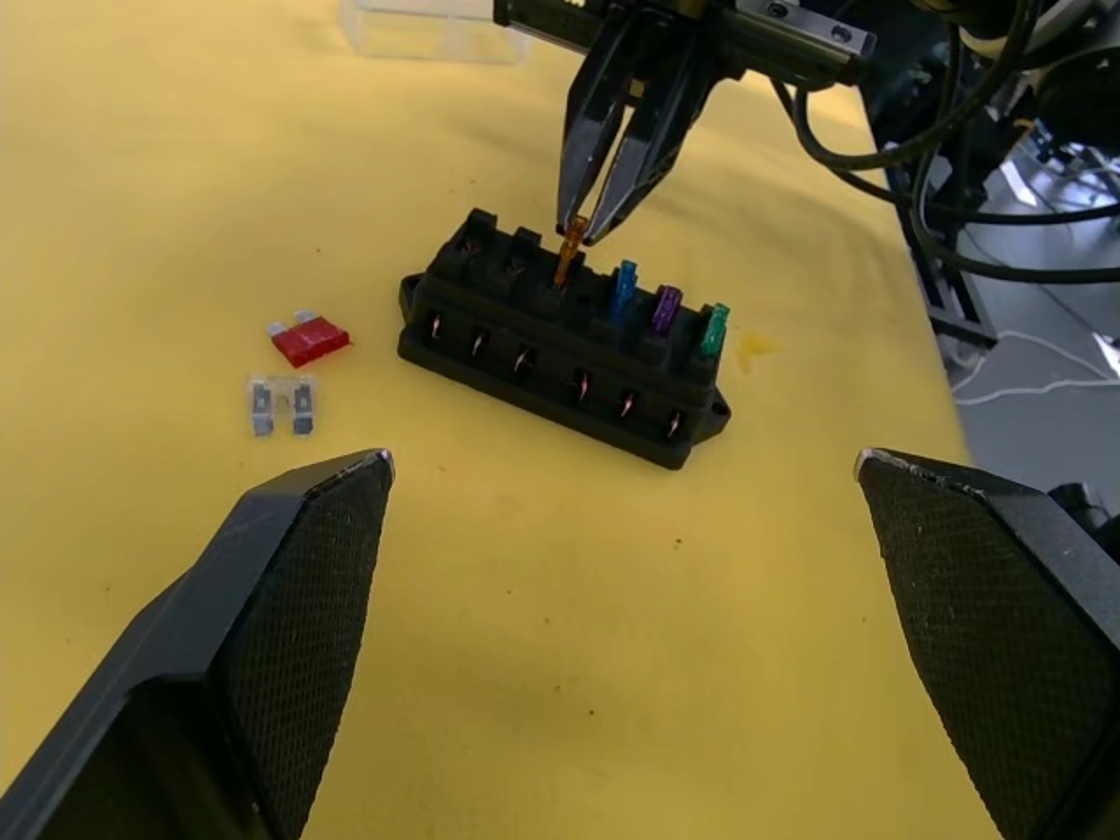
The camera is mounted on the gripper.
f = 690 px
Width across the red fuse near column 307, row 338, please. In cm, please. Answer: 1.7 centimetres
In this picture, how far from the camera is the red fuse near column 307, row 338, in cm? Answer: Somewhere near 20.5 centimetres.
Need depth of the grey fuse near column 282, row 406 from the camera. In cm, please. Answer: That's 19.5 centimetres.
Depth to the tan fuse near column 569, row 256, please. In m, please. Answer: 0.201 metres, roughly.
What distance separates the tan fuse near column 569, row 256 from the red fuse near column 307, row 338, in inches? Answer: It's about 3.2 inches.
